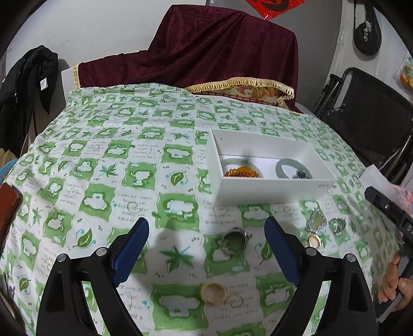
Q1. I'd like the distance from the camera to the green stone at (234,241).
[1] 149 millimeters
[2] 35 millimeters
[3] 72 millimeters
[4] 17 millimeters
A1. 1

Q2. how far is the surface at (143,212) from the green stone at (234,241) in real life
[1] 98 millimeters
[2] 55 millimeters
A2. 1

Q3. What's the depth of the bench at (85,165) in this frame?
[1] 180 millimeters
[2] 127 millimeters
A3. 1

